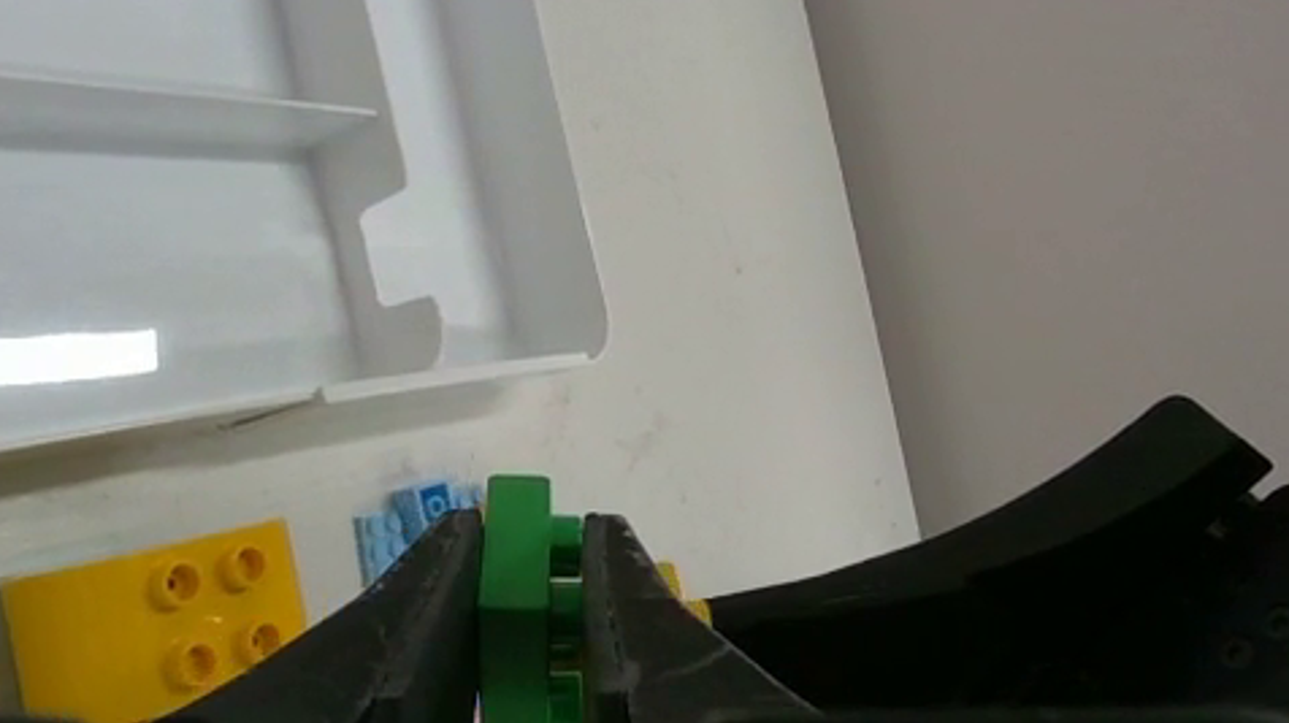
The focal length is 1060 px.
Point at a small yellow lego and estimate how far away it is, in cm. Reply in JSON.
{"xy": [123, 640], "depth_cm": 20.1}
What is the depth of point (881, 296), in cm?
73.8
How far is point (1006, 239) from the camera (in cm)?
68.7
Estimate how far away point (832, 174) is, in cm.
68.8
